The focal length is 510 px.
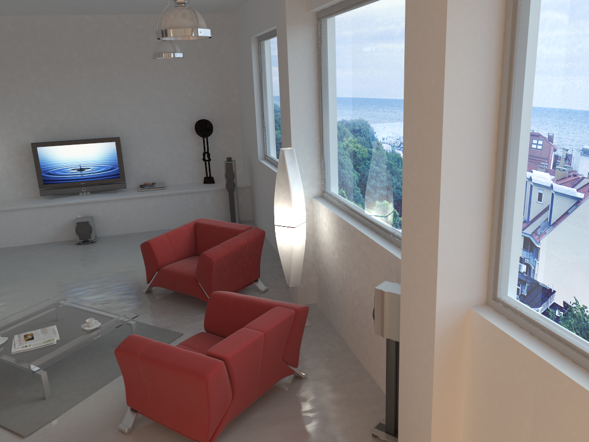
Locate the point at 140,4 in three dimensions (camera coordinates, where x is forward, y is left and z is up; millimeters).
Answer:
(7268, 2192, 3086)

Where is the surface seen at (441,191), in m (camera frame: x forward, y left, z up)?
(2.50, -0.72, 0.14)

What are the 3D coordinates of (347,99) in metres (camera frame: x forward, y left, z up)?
(4.41, -0.46, 1.05)

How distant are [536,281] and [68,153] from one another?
780cm

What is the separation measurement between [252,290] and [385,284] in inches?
118

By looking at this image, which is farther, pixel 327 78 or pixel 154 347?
pixel 327 78

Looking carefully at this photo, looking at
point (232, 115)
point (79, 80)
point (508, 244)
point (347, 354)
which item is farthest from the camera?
point (232, 115)

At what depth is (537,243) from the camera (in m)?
2.35

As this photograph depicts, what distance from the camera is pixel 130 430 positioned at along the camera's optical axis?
3690mm

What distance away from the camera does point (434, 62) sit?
7.93 ft

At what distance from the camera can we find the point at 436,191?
2.53 m

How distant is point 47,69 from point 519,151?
7.93m

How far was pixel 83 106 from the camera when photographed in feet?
27.7

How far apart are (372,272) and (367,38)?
1.79 meters

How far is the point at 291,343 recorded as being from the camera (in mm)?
3924

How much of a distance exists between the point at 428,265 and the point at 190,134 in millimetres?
7053

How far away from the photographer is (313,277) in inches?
219

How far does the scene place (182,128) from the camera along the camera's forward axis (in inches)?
352

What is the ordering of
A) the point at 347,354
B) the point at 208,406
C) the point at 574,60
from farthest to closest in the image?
the point at 347,354
the point at 208,406
the point at 574,60

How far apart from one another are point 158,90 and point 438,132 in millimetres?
7158

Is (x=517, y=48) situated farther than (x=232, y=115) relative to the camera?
No

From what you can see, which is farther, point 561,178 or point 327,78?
point 327,78

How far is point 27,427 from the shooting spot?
3.76 meters
